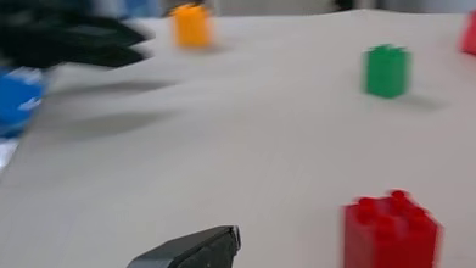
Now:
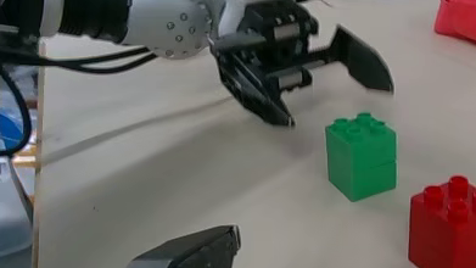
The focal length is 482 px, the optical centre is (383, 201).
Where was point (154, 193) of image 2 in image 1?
[119, 178]
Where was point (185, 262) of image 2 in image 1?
on the gripper
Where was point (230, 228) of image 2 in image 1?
on the gripper
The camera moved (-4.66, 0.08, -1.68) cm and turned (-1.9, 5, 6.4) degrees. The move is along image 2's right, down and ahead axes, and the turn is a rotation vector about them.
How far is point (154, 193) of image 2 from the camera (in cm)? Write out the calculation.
Same point in image 1: (119, 178)
Lens distortion: small
Without the rotation = (119, 178) rotated by (1.9, -5, -6.4) degrees = (59, 194)
Shift in x = 59 - 154 = -95 px
Pixels from centre = 59 - 383 = -324 px
Depth = (focal length · move right - pixels from centre · move ahead) / shift = (482 · (-4.66) - (-324) · (-1.68)) / (-95) = (-2246.12 - 544.32) / (-95) = -2790.44 / (-95) = 29.4 cm
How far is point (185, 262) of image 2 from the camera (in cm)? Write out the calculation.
Same point in image 1: it moves with the camera, so can't triangulate
Depth by eye ≈ 7.7 cm
